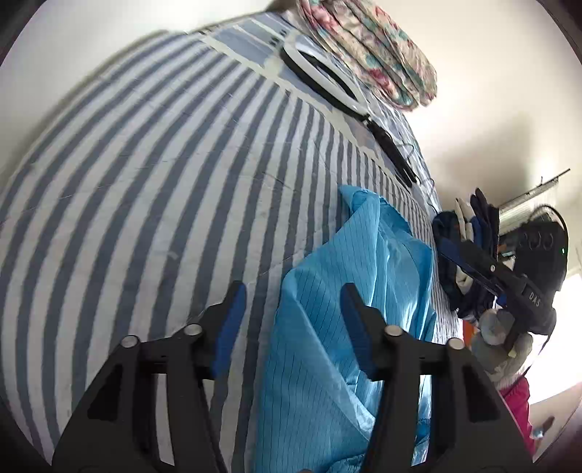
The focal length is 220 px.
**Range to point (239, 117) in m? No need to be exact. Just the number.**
0.19

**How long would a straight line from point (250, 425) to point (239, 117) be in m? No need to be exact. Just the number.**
0.25

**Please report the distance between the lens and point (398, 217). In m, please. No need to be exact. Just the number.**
0.30

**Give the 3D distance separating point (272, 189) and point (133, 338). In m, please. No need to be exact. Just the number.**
0.15

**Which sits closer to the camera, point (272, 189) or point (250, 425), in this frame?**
point (250, 425)

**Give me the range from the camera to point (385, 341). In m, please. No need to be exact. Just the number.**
0.07

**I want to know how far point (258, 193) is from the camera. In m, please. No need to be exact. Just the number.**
0.18

